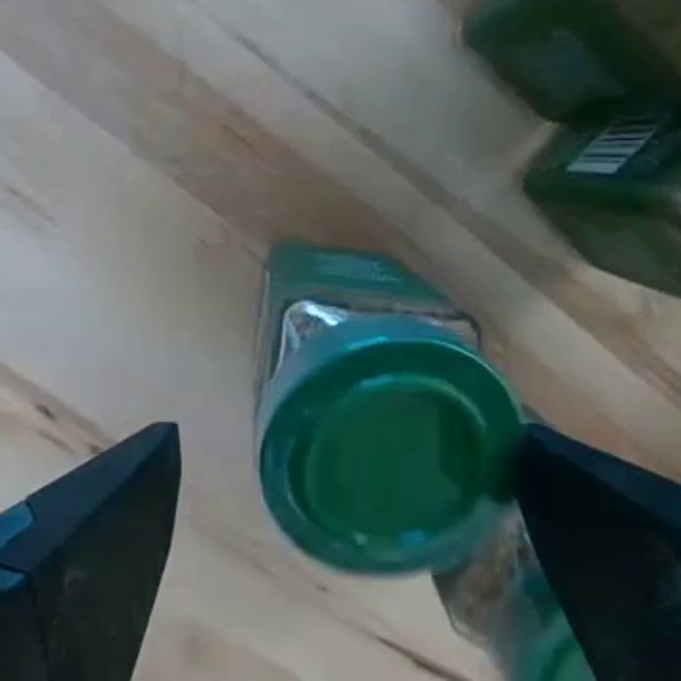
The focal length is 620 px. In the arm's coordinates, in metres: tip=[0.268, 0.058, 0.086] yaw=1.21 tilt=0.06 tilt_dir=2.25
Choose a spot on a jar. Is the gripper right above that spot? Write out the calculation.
Jar: pixel (386, 417)
Going straight down, the gripper lands at: (349, 447)
Offset right in the image ≈ 0.005 m
Offset up in the image ≈ 0.010 m
Image right, in the arm's axes = (cos(yaw), sin(yaw)) = (cos(1.21), sin(1.21)) = (0.353, 0.936)
Image up, in the arm's axes = (-sin(yaw), cos(yaw)) = (-0.936, 0.353)
Move = offset right * image right + offset up * image up = 0.005 * (0.353, 0.936) + 0.010 * (-0.936, 0.353) = (-0.008, 0.008) m
New position = tip + move = (0.268, 0.058) + (-0.008, 0.008) = (0.260, 0.066) m
Length of the move = sqrt((-0.008)^2 + 0.008^2) = 0.011 m
Lined up (within 0.02 m)? 0.011 < 0.02, so yes
